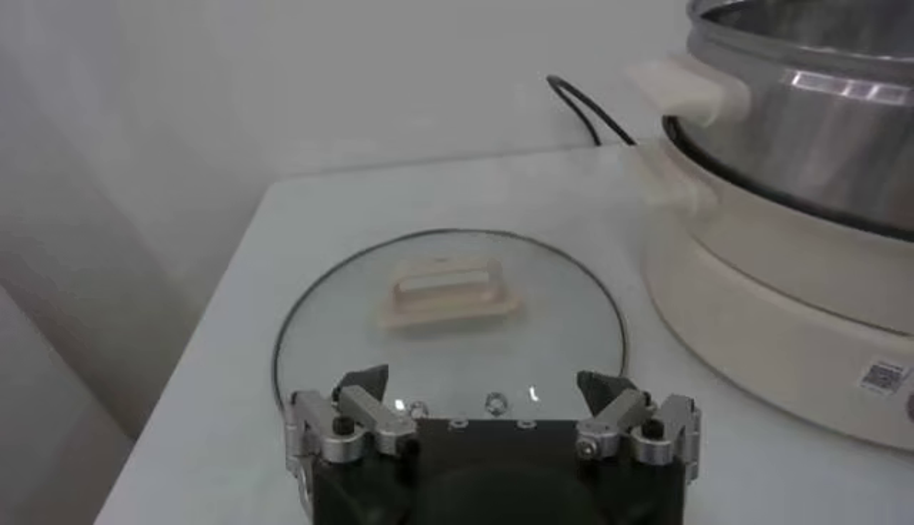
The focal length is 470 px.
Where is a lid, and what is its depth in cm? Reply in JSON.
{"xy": [474, 308], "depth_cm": 34.9}
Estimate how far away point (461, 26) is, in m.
0.531
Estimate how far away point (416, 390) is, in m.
0.334
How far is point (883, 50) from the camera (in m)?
0.357
